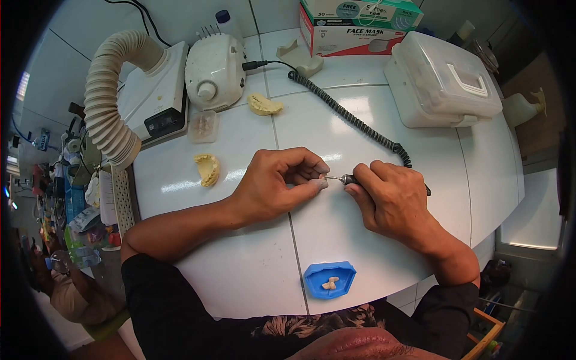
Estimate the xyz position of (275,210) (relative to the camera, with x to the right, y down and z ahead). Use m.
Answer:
(-0.019, 0.045, 0.223)

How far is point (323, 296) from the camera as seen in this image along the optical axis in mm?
255

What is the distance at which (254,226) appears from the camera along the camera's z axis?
281 millimetres

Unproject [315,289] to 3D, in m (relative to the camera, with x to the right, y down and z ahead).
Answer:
(0.042, 0.190, 0.261)

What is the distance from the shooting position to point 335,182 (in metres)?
0.28

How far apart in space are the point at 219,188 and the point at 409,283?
0.40m

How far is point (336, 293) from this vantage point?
0.847 feet

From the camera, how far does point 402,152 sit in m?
0.27

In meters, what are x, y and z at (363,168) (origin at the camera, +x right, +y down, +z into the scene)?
(0.097, -0.007, 0.229)

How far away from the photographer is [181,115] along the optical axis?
27.6 cm

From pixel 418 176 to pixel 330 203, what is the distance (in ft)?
0.47

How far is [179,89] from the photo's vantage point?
268 millimetres

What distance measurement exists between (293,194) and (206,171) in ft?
0.52

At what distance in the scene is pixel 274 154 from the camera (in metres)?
0.22

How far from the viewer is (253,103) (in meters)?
0.29

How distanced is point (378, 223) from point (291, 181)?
13.9 centimetres

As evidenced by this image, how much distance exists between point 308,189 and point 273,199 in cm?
4.7
